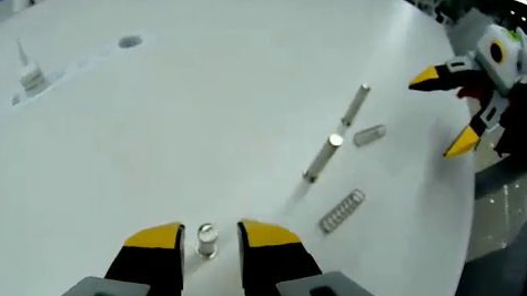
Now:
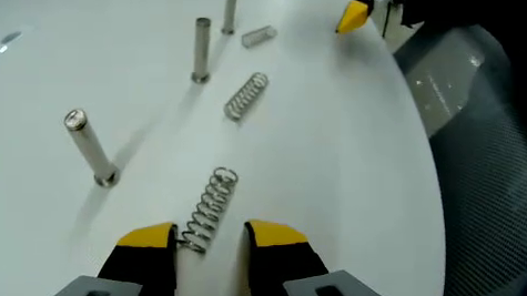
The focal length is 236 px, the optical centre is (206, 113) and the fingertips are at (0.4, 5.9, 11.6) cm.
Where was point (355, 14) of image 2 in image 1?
[465, 144]
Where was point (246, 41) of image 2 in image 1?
[358, 139]
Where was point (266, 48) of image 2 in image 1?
[373, 149]
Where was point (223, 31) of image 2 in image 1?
[343, 121]
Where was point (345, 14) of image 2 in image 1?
[457, 141]
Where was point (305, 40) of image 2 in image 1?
[408, 146]
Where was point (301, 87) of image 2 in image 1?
[387, 207]
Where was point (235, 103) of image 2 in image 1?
[331, 219]
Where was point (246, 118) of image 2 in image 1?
[336, 229]
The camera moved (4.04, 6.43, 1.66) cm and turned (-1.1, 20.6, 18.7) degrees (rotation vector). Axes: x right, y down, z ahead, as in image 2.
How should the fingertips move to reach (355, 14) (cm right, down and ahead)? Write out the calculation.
Match in image 1: (465, 144)
Lens distortion: too large to triangulate
Estimated depth ≈ 19.8 cm
Right of the camera ≈ 15.9 cm
Down from the camera ≈ -10.5 cm
Offset = (right, down, depth) − fingertips = (15.9, -10.5, 19.8) − (0.4, 5.9, 11.6) = (15.5, -16.4, 8.2) cm
Would the fingertips close on that exact spot? no
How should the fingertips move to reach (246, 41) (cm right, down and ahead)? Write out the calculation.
Match in image 1: (358, 139)
Lens distortion: significant, but it mostly cancels in the depth
Corrected for the turn = (358, 139) rotated by (1.1, -20.6, -18.7) degrees = (258, 101)
Disparity in y = 101 − 41 = 60 px
Pixels from centre = 101 − 113 = -12 px
Depth = (focal length × move down − pixels from centre × move ahead) / disparity = (236 × 6.43 − (-12) × 1.66) / 60 = (1517.48 − (-19.92)) / 60 = 1537.4 / 60 = 25.6 cm
Right of the camera ≈ 4.6 cm
Down from the camera ≈ -8.2 cm
Offset = (right, down, depth) − fingertips = (4.6, -8.2, 25.6) − (0.4, 5.9, 11.6) = (4.2, -14.1, 14.0) cm
Would the fingertips close on that exact spot? no
